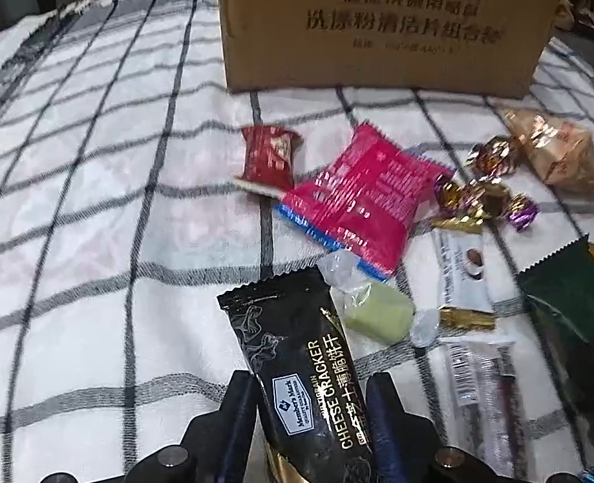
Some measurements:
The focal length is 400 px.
Operator: please estimate depth for the surface at (522, 116)
a: 19.7 centimeters b: 86.1 centimeters c: 41.2 centimeters d: 9.5 centimeters
Robot: a
Operator: What is the depth value of the surface at (80, 379)?
a: 41.2 centimeters b: 23.5 centimeters c: 13.4 centimeters
Robot: c
Operator: Give me the depth of the surface at (242, 308).
a: 28.4 centimeters b: 13.0 centimeters c: 19.2 centimeters
Robot: b
Operator: Which is nearer to us in this shot, the surface at (125, 246) or the surface at (216, 366)?
a: the surface at (216, 366) b: the surface at (125, 246)
Robot: a
Operator: The surface at (125, 246) is how far from the surface at (522, 116)?
a: 48.6 centimeters b: 22.5 centimeters
Robot: b
